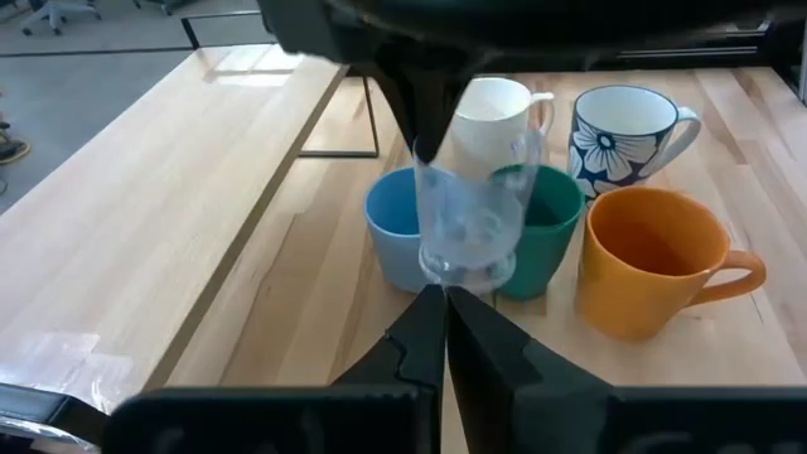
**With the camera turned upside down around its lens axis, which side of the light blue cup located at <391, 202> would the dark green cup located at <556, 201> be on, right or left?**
left

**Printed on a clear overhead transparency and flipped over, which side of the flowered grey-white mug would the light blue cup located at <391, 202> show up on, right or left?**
right

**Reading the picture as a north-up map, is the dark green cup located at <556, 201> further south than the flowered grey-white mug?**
yes

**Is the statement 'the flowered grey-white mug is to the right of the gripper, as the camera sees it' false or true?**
true

